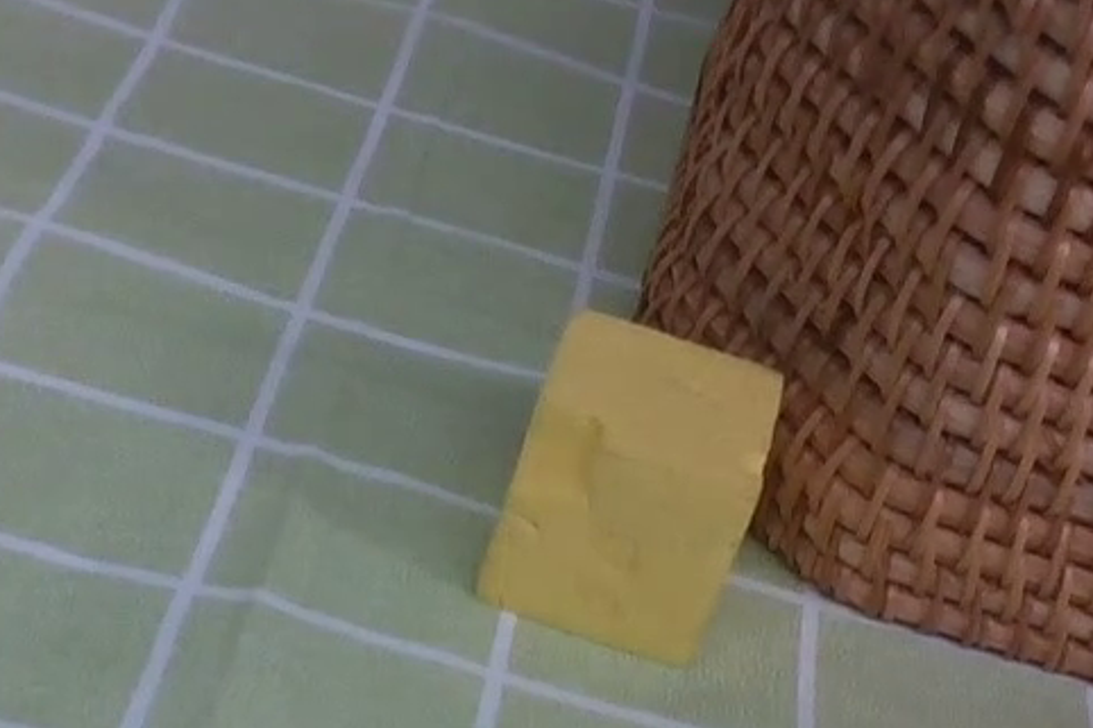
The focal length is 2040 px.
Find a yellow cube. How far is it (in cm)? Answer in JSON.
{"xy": [640, 472], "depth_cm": 29.1}
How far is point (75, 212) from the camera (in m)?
0.36
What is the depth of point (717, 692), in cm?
31.0
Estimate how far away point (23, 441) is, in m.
0.32
